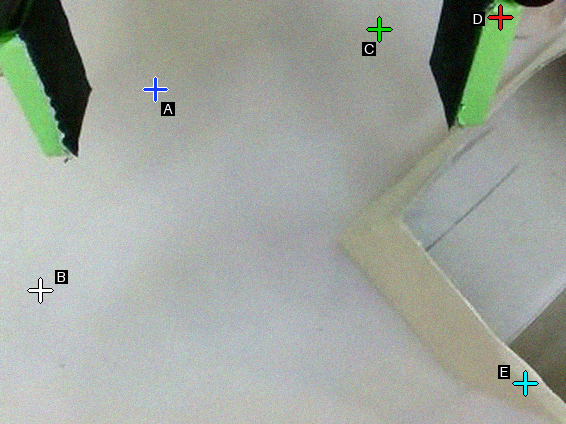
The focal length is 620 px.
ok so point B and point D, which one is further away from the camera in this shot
point B
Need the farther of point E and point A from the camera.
point A
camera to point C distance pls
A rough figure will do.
about 25 centimeters
